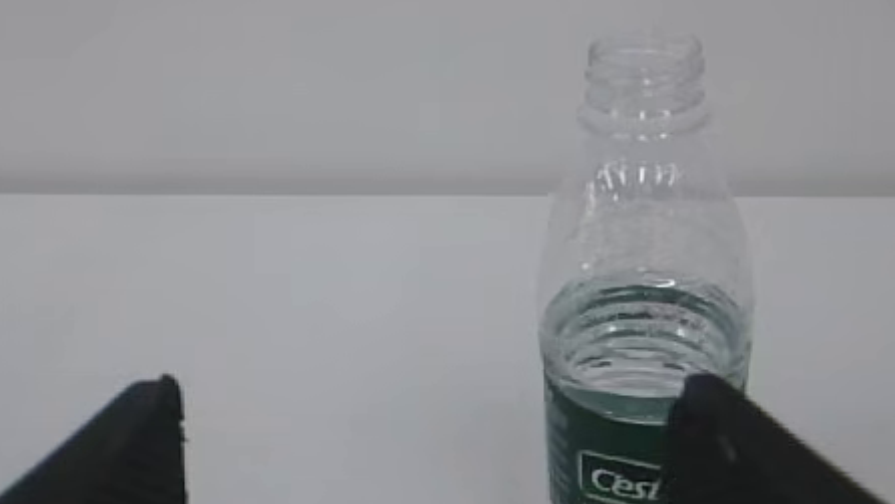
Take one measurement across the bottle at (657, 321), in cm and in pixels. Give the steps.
True size ≈ 6.0 cm
Opposite edges: (540, 321), (751, 321)
Size in the image = 751 - 540 = 211 px
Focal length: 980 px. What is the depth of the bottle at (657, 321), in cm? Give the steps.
Distance from the camera = focal length × true size / size in the image = 980 × 6.0 / 211 = 27.9 cm
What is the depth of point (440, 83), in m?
0.539
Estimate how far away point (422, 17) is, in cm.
52.0
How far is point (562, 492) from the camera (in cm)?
30.1
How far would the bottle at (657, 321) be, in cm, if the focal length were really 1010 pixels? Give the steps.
Distance from the camera = focal length × true size / size in the image = 1010 × 6.0 / 211 = 28.7 cm
